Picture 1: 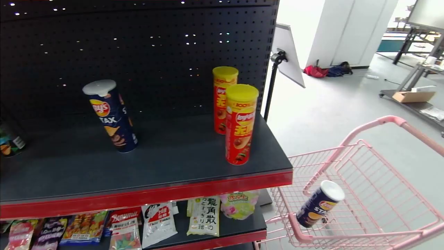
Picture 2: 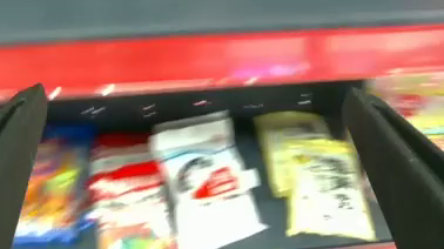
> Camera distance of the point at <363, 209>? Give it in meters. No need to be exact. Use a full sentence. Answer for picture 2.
The depth of the point at <363, 209> is 0.68 m.
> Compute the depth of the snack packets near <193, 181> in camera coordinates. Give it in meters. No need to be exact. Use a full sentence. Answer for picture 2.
From the lens, the snack packets near <193, 181> are about 0.65 m away.
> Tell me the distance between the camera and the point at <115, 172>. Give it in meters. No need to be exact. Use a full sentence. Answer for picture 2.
The distance between the camera and the point at <115, 172> comes out to 0.65 m.
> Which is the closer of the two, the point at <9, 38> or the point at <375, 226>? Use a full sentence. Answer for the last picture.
Checking the point at <9, 38> against the point at <375, 226>, the one with less depth is the point at <9, 38>.
